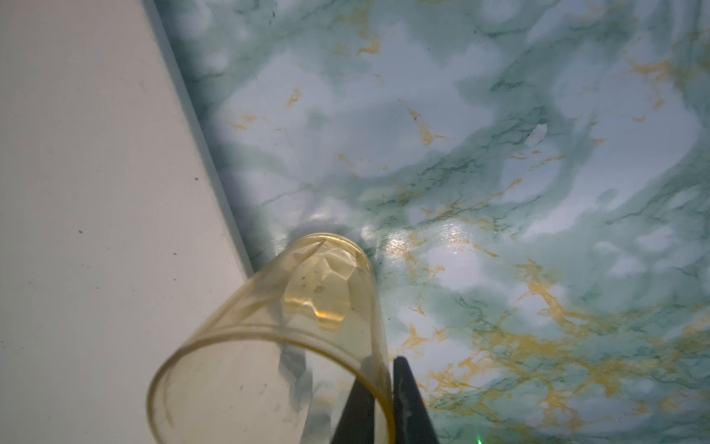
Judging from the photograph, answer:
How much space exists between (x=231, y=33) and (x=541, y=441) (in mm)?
302

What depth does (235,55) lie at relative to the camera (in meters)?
0.120

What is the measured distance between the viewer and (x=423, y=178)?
12.9 cm

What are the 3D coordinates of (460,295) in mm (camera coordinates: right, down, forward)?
(61, 40, 150)

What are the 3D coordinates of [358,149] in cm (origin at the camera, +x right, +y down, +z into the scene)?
(0.3, -3.2, 12.8)

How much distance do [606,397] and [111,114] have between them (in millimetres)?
321

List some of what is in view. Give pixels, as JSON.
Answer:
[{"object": "short amber glass", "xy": [309, 302]}]

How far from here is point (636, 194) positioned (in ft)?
0.392

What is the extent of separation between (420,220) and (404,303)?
0.050 m

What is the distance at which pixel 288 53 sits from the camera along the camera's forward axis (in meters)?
0.117

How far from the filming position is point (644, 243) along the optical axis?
12.8cm

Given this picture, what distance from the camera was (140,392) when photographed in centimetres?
19.9

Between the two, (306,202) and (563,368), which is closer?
(306,202)

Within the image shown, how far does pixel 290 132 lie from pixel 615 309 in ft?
0.661

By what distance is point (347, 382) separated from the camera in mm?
123

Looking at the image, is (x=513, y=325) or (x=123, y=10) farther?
(x=513, y=325)

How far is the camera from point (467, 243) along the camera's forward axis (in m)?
0.138
